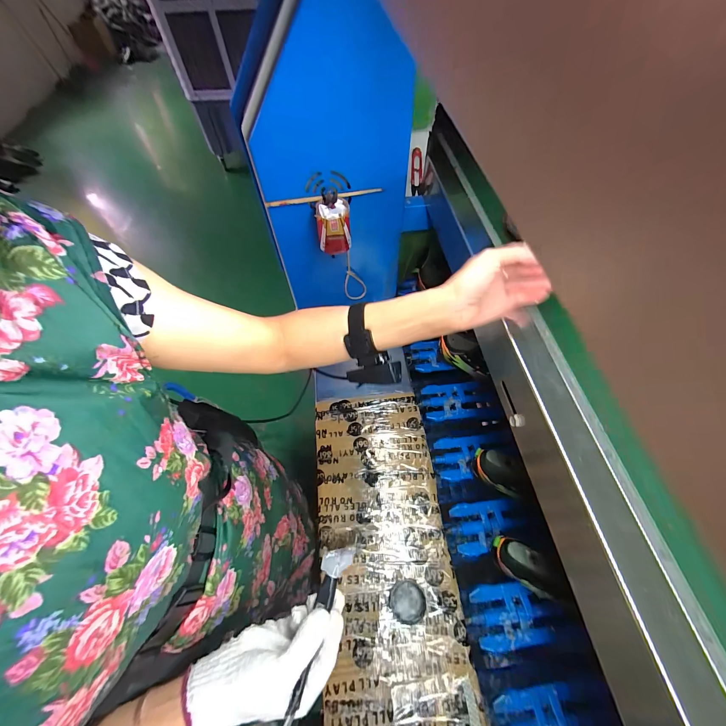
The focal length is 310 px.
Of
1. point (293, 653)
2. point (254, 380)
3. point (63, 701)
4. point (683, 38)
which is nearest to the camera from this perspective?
point (63, 701)

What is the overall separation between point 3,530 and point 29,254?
138 millimetres

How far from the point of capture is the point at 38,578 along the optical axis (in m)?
0.156

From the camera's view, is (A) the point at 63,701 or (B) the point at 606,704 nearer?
(A) the point at 63,701

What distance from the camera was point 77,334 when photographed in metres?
0.175

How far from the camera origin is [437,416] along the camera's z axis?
29.51 inches

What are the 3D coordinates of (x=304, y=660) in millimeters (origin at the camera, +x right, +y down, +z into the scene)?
(-58, 294, 304)

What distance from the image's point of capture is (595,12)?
0.384 m

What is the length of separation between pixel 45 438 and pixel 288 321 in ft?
0.837

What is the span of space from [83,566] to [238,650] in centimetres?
23.4

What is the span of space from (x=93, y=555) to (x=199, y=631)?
236 millimetres

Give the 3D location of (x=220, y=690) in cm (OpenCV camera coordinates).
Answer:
(-13.3, 30.6, 28.7)

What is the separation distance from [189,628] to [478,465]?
0.509 m

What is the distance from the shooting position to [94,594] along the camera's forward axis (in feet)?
0.592

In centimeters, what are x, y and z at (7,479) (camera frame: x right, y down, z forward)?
(-17.3, 5.7, 15.0)

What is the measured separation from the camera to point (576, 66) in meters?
0.468

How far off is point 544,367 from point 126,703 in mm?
545

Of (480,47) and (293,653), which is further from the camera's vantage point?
(480,47)

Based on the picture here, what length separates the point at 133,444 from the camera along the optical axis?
211 millimetres

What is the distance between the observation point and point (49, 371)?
0.555 ft

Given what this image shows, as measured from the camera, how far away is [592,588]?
1.790ft

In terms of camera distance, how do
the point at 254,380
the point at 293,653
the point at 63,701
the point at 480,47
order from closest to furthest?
the point at 63,701 → the point at 293,653 → the point at 480,47 → the point at 254,380

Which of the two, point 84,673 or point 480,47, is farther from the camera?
point 480,47
